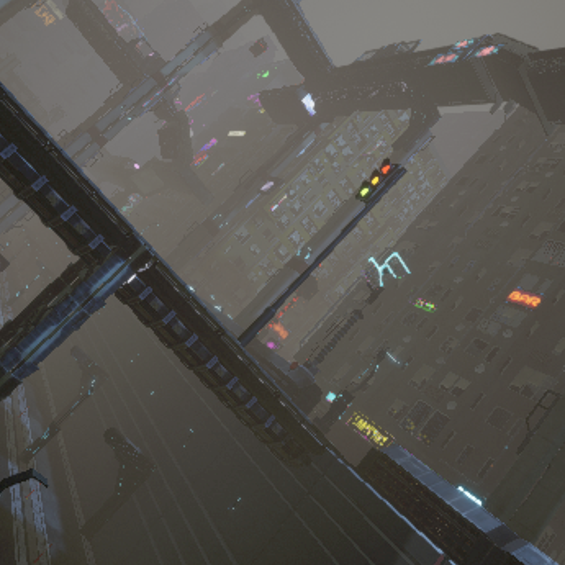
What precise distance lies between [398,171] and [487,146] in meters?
32.8

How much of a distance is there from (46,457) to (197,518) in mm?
12267

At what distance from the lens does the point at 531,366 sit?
3545 centimetres

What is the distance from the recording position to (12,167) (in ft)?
50.9

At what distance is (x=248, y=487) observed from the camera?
26029 millimetres

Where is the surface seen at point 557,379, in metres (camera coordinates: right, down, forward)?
(15.92, 5.30, 33.63)

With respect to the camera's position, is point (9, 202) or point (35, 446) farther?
point (9, 202)

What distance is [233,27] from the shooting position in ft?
178

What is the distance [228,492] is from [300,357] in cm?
1967

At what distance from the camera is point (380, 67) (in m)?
48.9

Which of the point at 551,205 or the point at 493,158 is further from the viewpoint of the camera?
the point at 493,158

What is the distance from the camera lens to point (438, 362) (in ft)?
129

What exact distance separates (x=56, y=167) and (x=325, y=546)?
17.3 metres

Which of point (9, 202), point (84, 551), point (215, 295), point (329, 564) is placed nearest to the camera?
point (329, 564)

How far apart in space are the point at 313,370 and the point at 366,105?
113 ft

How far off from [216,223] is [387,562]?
44.5 metres

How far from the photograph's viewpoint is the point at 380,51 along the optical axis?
5155 centimetres

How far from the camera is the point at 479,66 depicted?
4109 centimetres

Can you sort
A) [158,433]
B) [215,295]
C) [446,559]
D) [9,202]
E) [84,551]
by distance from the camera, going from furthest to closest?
[215,295] → [9,202] → [158,433] → [84,551] → [446,559]

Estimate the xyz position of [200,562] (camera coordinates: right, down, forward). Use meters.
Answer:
(-3.71, 11.87, 24.40)

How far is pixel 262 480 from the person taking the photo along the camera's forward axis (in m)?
25.5

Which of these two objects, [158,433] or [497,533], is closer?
[497,533]

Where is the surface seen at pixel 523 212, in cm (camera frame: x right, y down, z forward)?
(1857, -585, 4254)
